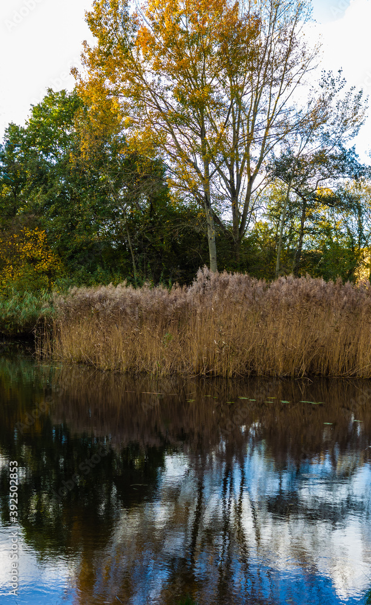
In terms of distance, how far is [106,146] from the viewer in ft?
76.8

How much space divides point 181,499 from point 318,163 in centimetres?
2252

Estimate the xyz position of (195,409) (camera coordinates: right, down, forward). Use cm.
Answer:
(13, 138, 689)

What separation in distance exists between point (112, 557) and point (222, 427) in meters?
3.24

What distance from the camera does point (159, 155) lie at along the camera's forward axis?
21.9 metres

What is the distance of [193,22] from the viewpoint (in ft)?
63.6

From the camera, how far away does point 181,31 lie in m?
19.5

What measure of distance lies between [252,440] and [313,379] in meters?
4.50

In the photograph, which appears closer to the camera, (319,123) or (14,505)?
(14,505)

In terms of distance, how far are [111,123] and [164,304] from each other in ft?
44.0

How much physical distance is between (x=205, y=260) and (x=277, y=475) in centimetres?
2010

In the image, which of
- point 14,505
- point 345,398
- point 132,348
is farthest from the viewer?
point 132,348

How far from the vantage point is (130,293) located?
10578mm

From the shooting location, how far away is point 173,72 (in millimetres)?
19734

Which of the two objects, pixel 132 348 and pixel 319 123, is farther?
pixel 319 123

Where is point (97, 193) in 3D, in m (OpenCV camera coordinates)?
(-3.93, -4.83, 23.86)

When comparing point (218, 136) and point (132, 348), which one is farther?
point (218, 136)

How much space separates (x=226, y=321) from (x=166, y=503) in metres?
5.95

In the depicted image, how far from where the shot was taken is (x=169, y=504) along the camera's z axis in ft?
12.0

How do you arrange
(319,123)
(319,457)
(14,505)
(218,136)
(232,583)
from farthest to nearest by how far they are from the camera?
(319,123) → (218,136) → (319,457) → (14,505) → (232,583)

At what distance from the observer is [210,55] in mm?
19781

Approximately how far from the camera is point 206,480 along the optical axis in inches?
165

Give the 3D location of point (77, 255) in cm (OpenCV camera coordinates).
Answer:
(-498, -216, 2467)
